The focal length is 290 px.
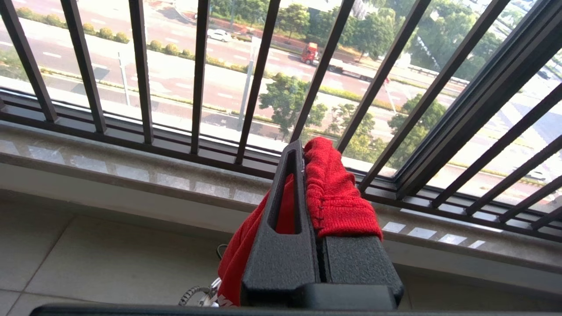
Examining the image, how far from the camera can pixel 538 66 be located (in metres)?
0.595

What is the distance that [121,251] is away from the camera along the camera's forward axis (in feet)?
2.955

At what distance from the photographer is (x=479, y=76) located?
2.170ft

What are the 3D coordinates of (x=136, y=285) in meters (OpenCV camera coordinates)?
(-0.433, 0.373, 0.848)

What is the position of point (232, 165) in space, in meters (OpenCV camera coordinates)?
(-0.142, 0.011, 0.821)

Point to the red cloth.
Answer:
(338,198)

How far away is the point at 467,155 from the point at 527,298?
834 mm

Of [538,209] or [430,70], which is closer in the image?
[430,70]

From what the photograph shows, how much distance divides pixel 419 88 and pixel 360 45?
187 mm

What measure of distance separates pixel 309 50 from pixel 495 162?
66.5 cm

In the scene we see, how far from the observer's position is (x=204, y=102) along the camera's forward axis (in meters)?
0.747

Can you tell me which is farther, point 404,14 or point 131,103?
point 131,103

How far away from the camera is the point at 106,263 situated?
866 millimetres

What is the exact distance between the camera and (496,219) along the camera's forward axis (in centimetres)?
95.8

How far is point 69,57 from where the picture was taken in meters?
0.694

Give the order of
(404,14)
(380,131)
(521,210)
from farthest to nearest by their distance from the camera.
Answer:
(521,210) > (380,131) > (404,14)

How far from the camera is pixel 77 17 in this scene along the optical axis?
56.7 centimetres

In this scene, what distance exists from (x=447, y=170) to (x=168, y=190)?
32.75 inches
